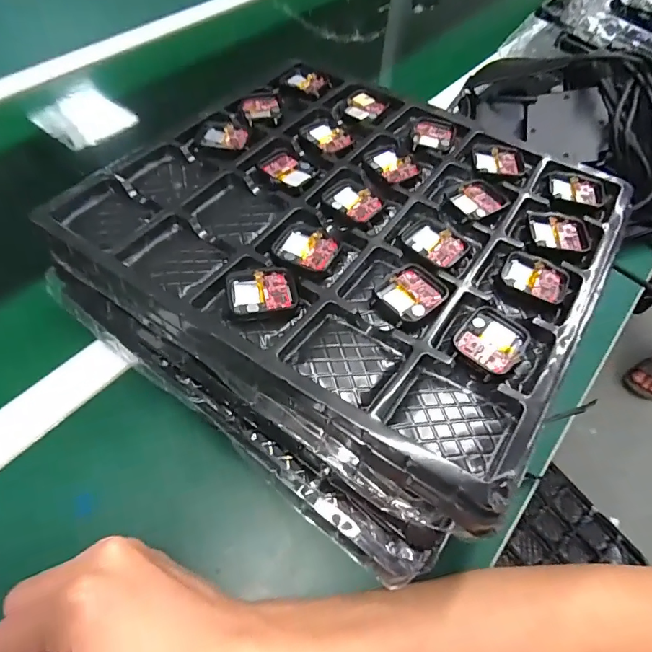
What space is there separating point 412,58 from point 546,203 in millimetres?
1132

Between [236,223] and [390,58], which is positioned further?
[390,58]

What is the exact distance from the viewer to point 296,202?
13.29 inches

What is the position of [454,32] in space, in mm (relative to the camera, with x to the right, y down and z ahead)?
(332, -759, 1186)

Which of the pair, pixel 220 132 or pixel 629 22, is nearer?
pixel 220 132

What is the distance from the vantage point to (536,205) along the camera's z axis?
0.356 meters

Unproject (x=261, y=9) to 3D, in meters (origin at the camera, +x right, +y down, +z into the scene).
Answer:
(-0.173, -0.849, 1.231)

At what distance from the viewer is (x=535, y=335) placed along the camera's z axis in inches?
11.24

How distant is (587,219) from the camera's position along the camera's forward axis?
347 millimetres

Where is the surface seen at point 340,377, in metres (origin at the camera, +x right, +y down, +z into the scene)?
(0.008, 0.029, 0.258)

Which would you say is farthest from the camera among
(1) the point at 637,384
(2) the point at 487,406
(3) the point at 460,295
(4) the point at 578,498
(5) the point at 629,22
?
(1) the point at 637,384

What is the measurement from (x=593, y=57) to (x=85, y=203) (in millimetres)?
480

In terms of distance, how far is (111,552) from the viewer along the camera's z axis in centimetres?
22.4

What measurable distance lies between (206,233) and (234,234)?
1.9cm

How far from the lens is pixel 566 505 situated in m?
0.899

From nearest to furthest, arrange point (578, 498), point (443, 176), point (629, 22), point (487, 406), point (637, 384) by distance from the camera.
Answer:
1. point (487, 406)
2. point (443, 176)
3. point (629, 22)
4. point (578, 498)
5. point (637, 384)

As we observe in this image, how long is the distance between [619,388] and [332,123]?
1.160 meters

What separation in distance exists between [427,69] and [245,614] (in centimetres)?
139.3

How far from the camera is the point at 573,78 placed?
47.5 cm

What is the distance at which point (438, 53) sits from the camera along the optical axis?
1.245 meters

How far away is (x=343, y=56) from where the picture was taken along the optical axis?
52.06 inches

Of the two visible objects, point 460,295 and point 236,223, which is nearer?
point 460,295

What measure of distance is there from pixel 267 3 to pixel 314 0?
0.632 feet
